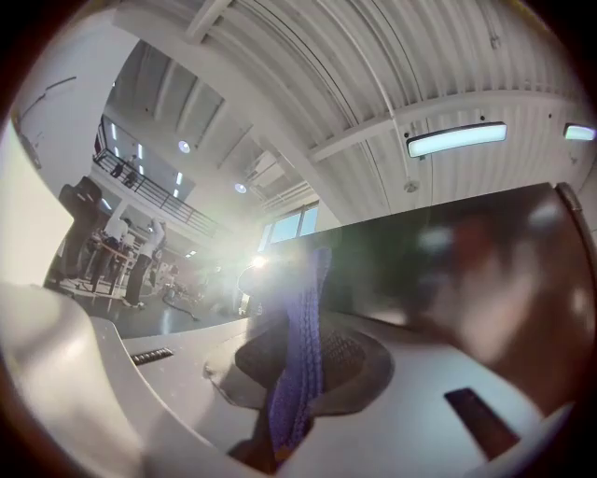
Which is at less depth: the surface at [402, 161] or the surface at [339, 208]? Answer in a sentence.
Between the surface at [339, 208] and the surface at [402, 161], the nearer to the camera turns out to be the surface at [402, 161].
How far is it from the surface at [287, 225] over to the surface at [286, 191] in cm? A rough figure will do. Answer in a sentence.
The vector from the surface at [287, 225] to the surface at [286, 191] has a length of 134 cm.
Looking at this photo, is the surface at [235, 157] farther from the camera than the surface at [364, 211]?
Yes.
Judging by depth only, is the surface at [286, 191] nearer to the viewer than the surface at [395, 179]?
No.
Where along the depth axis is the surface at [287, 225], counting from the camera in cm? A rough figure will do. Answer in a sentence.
The range from the camera to the surface at [287, 225] is 568 cm.
